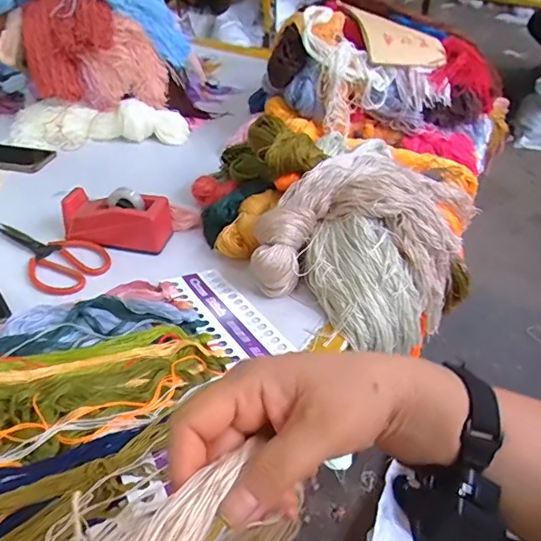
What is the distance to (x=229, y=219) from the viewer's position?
0.659 m

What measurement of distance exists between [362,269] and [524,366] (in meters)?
1.281

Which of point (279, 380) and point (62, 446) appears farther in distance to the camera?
point (62, 446)

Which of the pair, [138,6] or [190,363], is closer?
[190,363]

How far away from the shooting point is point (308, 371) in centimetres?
24.3

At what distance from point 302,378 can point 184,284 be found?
0.407 m

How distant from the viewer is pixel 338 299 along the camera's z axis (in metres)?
0.580

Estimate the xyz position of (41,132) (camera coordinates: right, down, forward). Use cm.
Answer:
(-46.7, -28.1, 95.0)

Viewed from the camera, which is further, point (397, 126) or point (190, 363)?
point (397, 126)

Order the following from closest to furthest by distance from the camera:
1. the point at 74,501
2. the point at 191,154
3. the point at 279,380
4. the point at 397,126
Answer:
the point at 279,380 < the point at 74,501 < the point at 397,126 < the point at 191,154

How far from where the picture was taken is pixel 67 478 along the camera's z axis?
0.398 m

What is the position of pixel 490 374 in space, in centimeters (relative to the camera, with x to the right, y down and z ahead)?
(73.1, 34.5, 155.2)

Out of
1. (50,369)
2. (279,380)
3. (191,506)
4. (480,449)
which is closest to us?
(191,506)

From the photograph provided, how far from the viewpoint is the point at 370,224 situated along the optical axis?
59.2 cm

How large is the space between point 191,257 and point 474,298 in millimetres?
1173

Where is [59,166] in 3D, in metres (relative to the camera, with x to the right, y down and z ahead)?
(-0.384, -0.190, 0.850)

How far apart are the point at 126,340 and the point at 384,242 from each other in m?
0.337

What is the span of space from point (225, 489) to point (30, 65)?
3.239 ft

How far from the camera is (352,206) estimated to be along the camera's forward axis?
1.933ft

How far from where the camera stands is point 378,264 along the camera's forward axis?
58.6 centimetres

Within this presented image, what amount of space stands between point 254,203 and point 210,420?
467 millimetres

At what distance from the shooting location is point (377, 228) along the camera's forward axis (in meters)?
0.598

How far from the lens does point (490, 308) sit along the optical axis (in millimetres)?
1552
